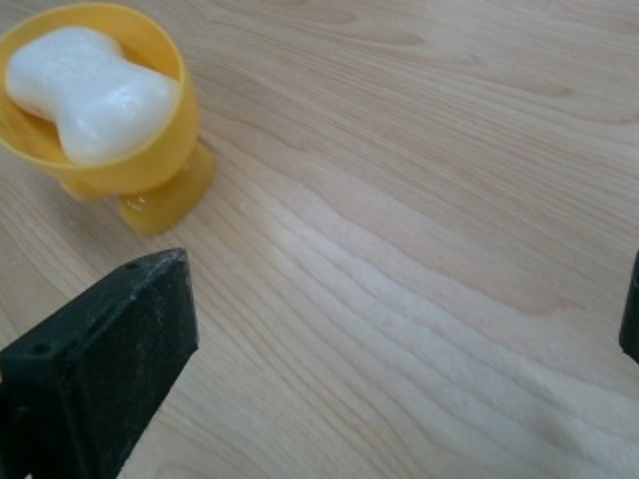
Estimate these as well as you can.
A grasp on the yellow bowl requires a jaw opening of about 112 mm.
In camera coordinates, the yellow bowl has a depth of 170 mm.
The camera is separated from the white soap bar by 161 mm.
